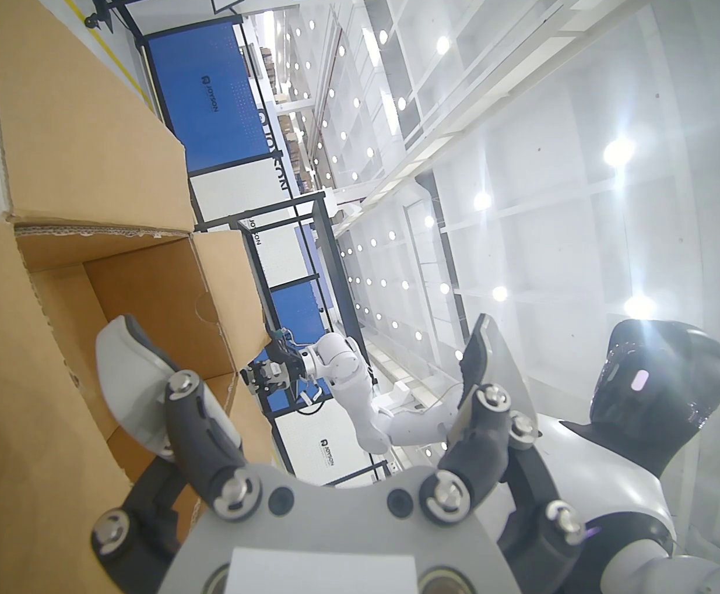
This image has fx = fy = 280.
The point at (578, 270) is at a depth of 4.3 m.
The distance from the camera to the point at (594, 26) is 3.1 m.
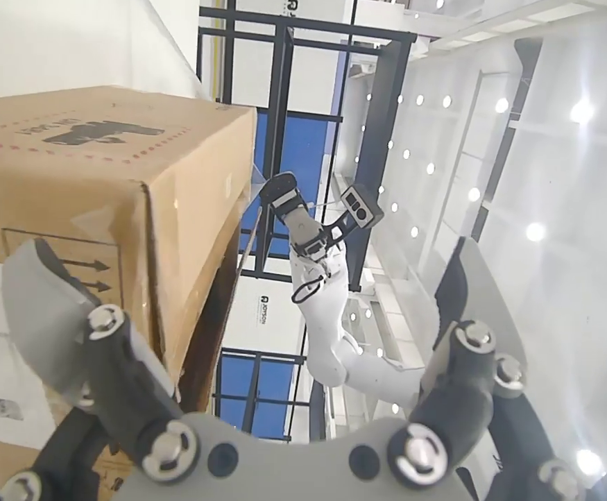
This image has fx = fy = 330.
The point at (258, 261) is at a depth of 1.2 m.
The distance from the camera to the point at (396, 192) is 7.7 m.
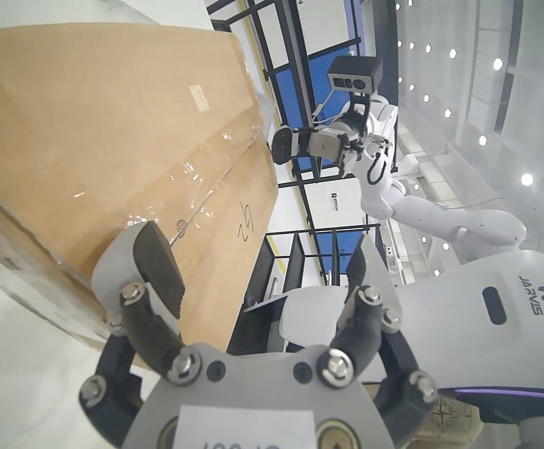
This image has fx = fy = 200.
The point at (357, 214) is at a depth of 3.4 m.
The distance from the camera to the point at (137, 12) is 0.3 m.
